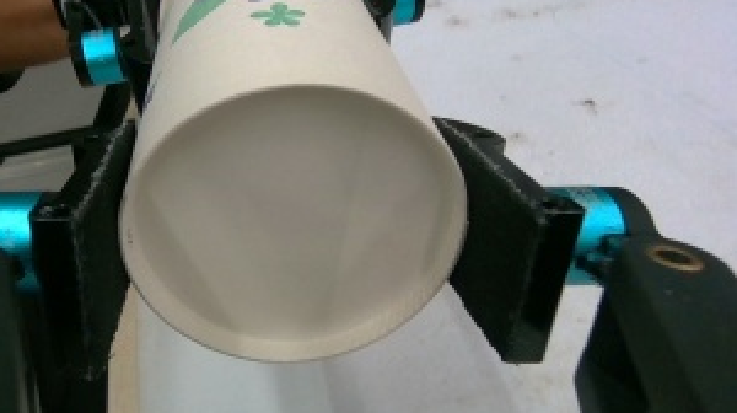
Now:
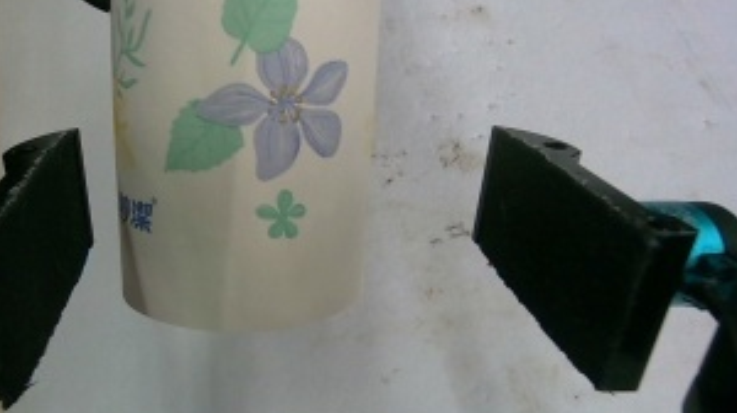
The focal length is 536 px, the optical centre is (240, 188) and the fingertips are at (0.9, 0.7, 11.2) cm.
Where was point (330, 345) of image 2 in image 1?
[434, 408]
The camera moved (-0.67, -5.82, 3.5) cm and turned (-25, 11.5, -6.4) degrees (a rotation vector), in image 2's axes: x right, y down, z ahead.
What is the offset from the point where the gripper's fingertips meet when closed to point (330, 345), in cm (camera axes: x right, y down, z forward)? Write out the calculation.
Same point in image 1: (434, 408)
Lens distortion: small
With the camera's turn undone = (434, 408) rotated by (25, -11.5, 6.4) degrees = (298, 171)
Shift in y = 171 - 345 = -174 px
Pixels from centre = 171 - 188 = -17 px
Depth = (focal length * move down - pixels from centre * move ahead) / shift = (536 * (-5.82) - (-17) * 3.5) / (-174) = (-3119.52 - (-59.5)) / (-174) = -3060.02 / (-174) = 17.6 cm
Right of the camera = (x - centre x) * depth / focal length = (330 - 240) * 17.6 / 536 = 3.0 cm
Down from the camera = (y - centre y) * depth / focal length = (345 - 188) * 17.6 / 536 = 5.2 cm
From the fingertips = (right, down, depth) - fingertips = (3.0, 5.2, 17.6) - (0.9, 0.7, 11.2) = (2.1, 4.5, 6.4) cm
Is that point where the fingertips would close? no
